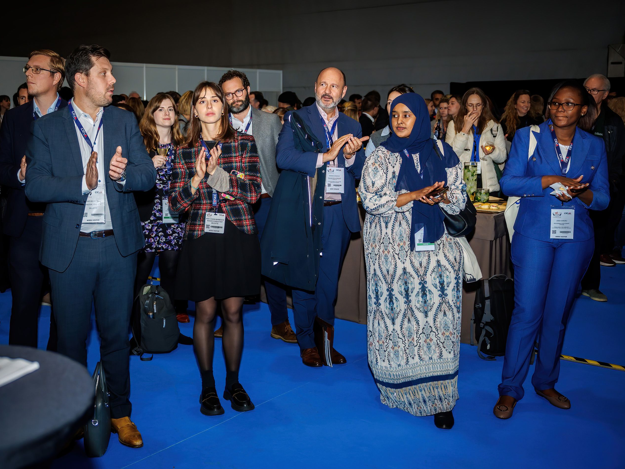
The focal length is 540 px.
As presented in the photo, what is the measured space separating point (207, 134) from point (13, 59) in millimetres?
7832

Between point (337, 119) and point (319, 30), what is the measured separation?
10.2m

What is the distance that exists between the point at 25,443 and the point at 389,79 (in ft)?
38.9

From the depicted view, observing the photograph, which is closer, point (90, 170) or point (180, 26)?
point (90, 170)

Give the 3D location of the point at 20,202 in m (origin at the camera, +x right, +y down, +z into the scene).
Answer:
(-1.55, -0.17, 2.84)

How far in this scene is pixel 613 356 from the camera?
11.9ft

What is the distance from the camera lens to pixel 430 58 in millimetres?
11235

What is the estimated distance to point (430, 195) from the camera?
2.57 m

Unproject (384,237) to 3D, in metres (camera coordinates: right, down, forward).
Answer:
(0.38, 0.01, 2.78)

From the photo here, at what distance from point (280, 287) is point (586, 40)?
837 cm

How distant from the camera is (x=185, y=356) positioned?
3.60 m

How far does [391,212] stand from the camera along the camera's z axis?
2.74 metres

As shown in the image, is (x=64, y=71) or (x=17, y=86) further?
(x=17, y=86)

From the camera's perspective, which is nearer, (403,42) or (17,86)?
(17,86)

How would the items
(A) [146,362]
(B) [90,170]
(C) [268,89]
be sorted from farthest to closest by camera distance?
(C) [268,89] → (A) [146,362] → (B) [90,170]

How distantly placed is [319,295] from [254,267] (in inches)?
32.9

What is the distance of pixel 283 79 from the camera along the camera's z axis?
539 inches

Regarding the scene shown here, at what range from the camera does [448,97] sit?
6977mm

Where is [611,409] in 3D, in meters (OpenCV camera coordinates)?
(1.63, 0.95, 2.92)

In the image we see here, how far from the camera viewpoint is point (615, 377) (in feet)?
10.8

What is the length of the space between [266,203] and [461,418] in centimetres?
194

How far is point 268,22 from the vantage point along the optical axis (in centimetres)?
1362

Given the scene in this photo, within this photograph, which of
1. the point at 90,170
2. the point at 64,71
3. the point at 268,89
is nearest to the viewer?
the point at 90,170
